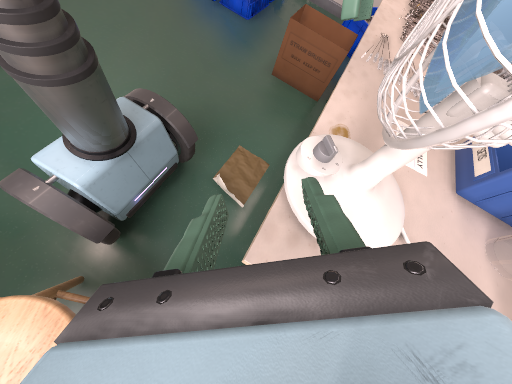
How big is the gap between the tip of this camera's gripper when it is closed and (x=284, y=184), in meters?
0.158

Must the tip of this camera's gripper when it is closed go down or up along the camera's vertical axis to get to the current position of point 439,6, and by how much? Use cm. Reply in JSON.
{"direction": "up", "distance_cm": 12.1}

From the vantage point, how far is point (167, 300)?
0.061 m

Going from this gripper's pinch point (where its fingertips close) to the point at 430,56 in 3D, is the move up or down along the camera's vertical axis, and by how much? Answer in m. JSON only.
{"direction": "up", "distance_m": 0.157}

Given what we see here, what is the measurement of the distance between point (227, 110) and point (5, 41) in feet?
3.400

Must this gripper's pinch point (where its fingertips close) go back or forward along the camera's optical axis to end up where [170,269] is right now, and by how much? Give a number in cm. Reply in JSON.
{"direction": "back", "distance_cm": 6.6}

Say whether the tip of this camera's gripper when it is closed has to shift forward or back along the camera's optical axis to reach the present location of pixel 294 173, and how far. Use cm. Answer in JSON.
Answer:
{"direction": "forward", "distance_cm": 14.9}

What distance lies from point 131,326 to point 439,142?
15.7 cm

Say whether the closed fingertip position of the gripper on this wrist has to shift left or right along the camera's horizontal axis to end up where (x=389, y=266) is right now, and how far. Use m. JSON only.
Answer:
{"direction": "right", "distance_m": 0.030}

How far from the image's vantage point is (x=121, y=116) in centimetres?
59.2

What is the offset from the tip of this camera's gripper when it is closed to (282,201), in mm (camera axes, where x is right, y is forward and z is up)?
(34, 144, -10)

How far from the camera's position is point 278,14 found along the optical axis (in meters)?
2.000

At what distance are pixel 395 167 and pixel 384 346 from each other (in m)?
0.253

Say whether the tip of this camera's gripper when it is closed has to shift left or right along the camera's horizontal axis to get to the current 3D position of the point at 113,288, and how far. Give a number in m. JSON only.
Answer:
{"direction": "left", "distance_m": 0.055}

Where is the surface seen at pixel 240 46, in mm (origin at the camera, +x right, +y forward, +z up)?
(-125, 1631, 1178)

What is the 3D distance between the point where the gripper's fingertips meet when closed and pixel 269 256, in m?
0.132

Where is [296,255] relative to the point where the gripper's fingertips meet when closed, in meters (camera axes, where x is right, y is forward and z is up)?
(0.048, 0.115, -0.080)

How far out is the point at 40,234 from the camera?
0.800m

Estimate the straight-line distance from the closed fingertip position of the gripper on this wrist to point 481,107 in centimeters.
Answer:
19.1

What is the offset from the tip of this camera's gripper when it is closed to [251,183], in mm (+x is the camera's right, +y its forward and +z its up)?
(-31, 972, 52)
